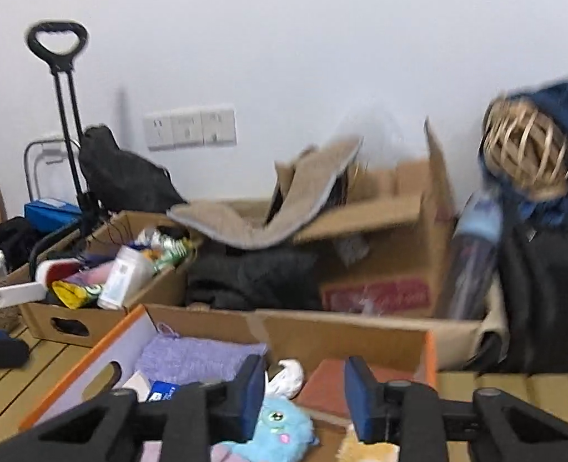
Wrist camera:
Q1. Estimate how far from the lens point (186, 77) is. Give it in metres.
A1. approx. 0.963 metres

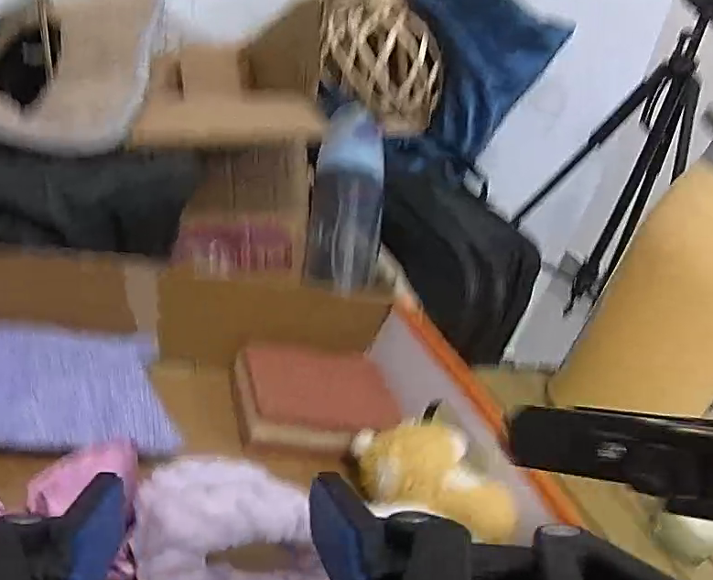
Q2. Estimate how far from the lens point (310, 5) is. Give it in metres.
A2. approx. 0.618 metres

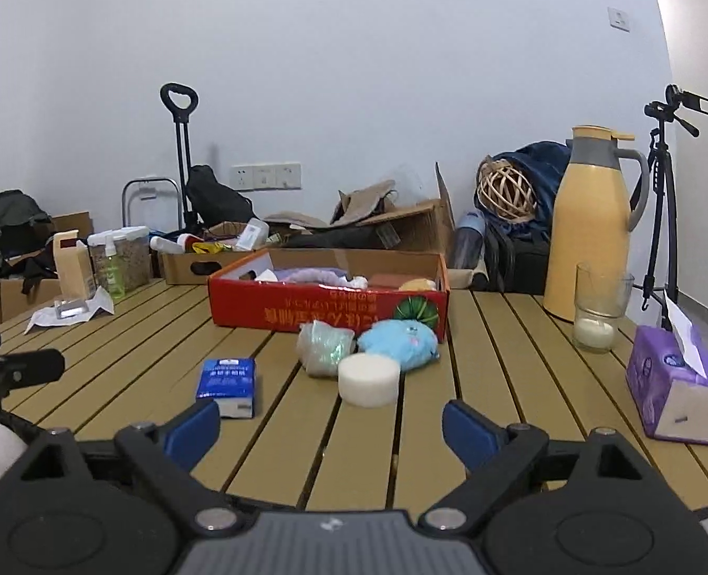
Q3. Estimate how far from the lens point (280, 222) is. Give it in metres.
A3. approx. 0.996 metres

